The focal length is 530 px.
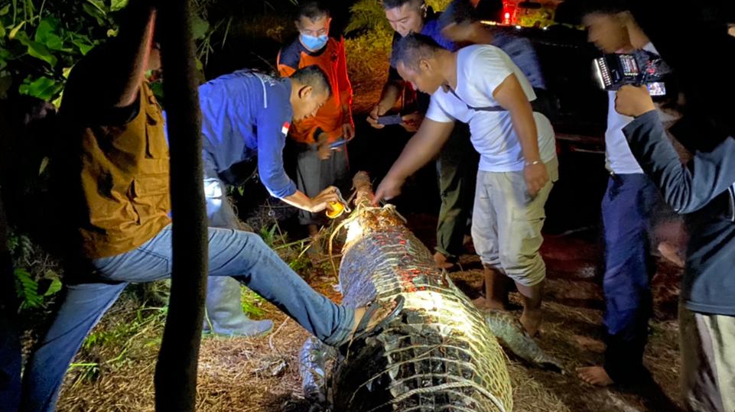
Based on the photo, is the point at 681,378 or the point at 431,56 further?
the point at 431,56

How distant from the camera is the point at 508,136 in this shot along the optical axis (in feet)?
11.2

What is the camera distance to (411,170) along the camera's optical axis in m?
3.99

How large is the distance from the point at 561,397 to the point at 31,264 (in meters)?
3.96

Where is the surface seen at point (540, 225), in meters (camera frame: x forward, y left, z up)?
(3.59, -1.17, -0.13)

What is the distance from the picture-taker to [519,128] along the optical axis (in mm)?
3233

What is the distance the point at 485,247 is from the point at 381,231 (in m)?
0.83

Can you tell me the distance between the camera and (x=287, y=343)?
3.52m

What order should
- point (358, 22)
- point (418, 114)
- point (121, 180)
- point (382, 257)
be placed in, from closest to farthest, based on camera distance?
point (121, 180), point (382, 257), point (418, 114), point (358, 22)

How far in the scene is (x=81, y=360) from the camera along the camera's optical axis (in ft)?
10.6

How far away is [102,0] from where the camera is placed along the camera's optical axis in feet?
12.1

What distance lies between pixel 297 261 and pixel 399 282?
6.13 feet

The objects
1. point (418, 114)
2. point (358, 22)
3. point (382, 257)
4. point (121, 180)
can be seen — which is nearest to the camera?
point (121, 180)

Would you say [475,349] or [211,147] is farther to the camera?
[211,147]

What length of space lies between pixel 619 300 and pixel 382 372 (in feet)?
5.27

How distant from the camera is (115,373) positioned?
3133mm

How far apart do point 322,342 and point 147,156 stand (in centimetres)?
150

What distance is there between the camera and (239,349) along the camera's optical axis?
3431 mm

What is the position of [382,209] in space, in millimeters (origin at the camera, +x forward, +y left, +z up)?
(3703, -106, -26)

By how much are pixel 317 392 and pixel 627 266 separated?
6.25 ft

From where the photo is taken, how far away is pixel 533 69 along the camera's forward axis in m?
4.22

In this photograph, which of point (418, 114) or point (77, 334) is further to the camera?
point (418, 114)

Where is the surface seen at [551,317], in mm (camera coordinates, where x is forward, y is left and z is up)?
(3886, -1340, -815)
